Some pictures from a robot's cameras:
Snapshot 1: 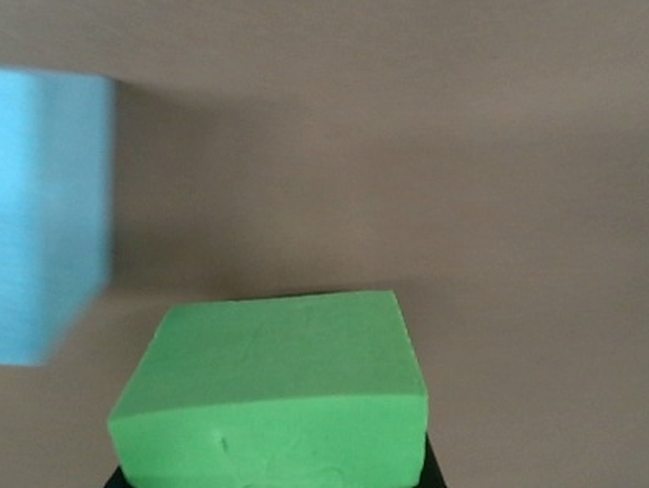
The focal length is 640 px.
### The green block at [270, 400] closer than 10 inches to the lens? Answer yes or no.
Yes

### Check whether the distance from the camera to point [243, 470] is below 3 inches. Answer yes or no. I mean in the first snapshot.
No

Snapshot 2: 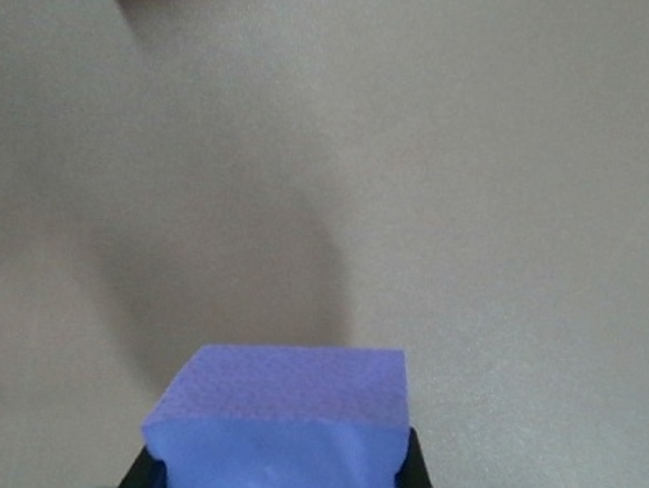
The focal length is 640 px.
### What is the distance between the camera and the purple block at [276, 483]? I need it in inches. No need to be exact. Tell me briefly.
Close to 5 inches.

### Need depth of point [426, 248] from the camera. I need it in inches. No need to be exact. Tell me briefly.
Maybe 9 inches.

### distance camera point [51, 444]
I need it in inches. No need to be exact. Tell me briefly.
Around 9 inches.

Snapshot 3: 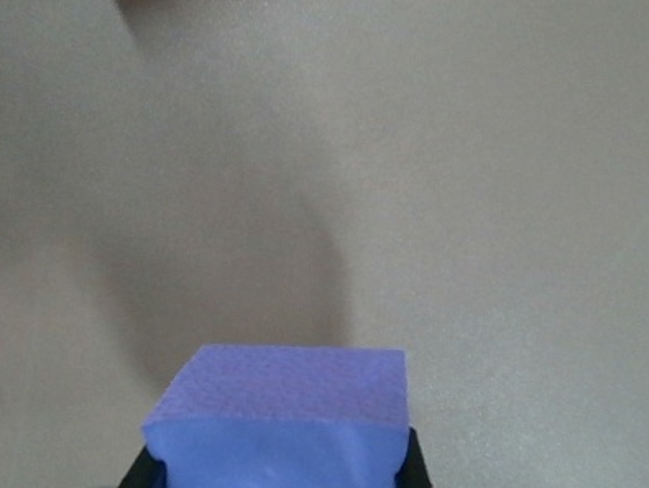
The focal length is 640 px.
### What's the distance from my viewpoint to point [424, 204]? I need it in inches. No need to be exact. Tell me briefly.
Close to 9 inches.

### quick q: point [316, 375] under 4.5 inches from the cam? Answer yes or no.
No

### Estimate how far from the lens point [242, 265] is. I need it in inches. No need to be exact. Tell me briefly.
Close to 9 inches.

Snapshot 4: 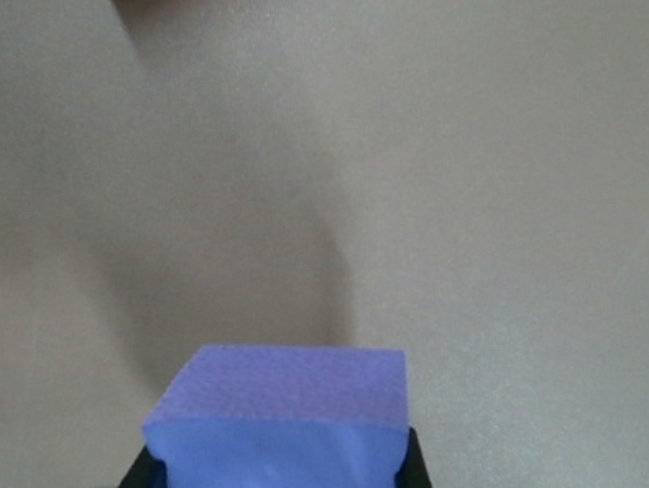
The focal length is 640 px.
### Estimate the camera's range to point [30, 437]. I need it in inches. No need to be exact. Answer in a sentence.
That's 9 inches.

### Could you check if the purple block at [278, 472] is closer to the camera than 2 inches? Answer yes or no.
No

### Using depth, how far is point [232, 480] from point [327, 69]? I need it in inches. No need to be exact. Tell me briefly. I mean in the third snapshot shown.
6 inches

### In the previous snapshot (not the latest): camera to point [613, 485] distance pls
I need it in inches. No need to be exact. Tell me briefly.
Roughly 9 inches from the viewpoint.

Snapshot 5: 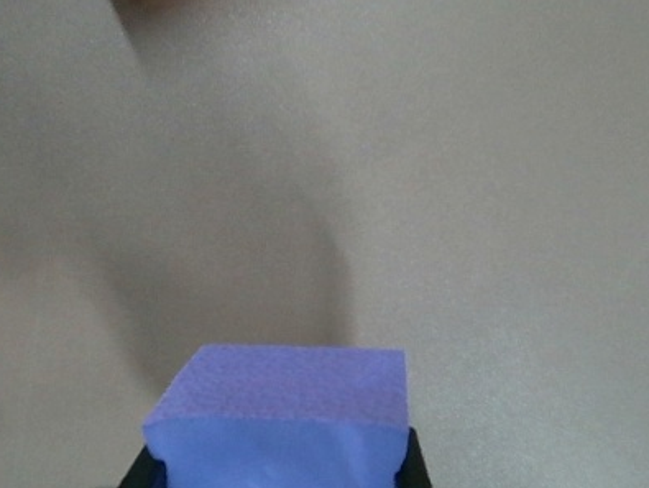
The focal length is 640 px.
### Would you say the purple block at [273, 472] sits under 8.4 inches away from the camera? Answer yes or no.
Yes

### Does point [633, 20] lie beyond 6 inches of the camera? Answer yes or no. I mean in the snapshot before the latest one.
Yes

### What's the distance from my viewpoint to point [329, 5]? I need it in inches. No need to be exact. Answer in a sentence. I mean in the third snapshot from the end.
The camera is 9 inches from point [329, 5].

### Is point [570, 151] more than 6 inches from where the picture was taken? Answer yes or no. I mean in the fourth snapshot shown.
Yes

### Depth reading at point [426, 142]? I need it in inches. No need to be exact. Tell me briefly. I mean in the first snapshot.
Close to 7 inches.

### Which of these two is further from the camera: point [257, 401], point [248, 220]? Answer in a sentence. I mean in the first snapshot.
Point [248, 220] is the more distant one.

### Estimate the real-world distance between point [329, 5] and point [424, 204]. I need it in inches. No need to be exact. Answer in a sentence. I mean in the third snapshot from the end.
It's about 3 inches.

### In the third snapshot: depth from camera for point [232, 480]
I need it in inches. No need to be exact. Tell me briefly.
Depth: 5 inches.

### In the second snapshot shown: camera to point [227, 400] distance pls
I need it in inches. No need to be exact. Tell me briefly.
6 inches from the camera.

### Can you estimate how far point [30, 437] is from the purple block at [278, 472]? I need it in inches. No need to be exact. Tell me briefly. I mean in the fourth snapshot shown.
6 inches

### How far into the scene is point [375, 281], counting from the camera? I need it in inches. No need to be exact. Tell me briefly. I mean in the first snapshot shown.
Roughly 8 inches.

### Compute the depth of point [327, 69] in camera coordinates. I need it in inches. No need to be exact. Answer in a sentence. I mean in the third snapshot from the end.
Point [327, 69] sits about 9 inches away.

